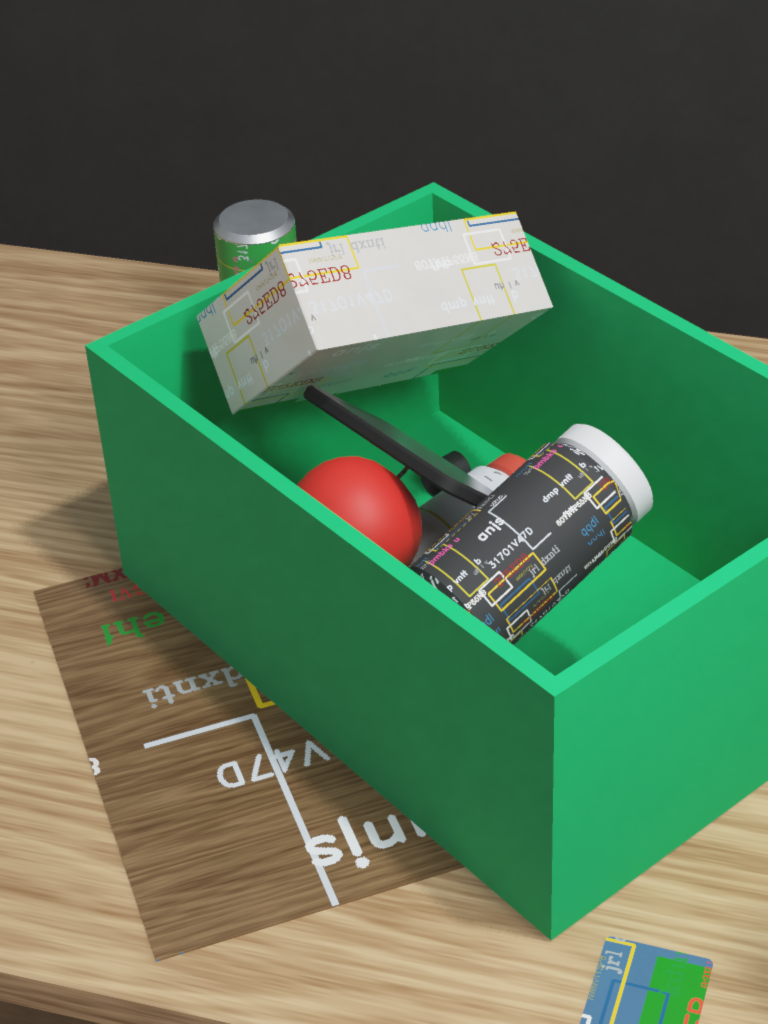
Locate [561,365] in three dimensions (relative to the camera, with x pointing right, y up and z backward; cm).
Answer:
(10.8, 8.9, -119.6)

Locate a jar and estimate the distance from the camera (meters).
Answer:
(540,532), 0.977 meters

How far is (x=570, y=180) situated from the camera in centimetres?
157.9

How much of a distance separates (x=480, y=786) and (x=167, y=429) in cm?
26.5

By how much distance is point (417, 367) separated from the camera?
1.17 metres

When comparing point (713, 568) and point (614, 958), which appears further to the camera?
point (713, 568)

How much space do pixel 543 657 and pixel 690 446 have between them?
0.485ft

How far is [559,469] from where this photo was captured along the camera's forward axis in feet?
3.25

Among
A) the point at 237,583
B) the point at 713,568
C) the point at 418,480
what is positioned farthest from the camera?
the point at 418,480

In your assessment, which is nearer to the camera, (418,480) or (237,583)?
(237,583)

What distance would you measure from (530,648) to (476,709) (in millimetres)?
210

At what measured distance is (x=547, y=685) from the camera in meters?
0.88

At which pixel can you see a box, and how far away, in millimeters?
(371,309), 1067 millimeters

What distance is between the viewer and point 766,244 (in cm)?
156.4

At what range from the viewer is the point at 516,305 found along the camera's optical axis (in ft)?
3.70

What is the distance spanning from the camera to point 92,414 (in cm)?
134.9

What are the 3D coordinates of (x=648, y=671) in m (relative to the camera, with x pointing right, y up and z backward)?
(0.123, -0.074, -0.920)

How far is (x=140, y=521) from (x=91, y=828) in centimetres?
19.3

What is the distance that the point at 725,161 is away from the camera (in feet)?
5.02
